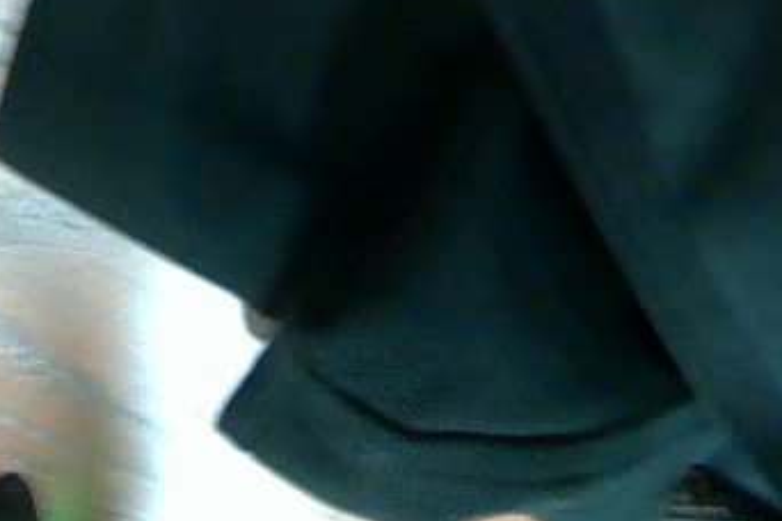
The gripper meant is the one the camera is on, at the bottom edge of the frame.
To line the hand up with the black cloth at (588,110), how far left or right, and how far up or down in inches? Right: 1.5 inches, up: 1.5 inches
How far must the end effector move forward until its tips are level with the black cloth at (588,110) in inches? 1.8 inches
